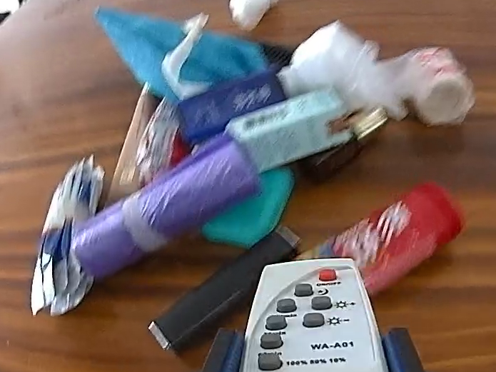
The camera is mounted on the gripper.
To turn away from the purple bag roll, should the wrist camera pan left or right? right
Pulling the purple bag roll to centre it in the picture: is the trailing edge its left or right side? left
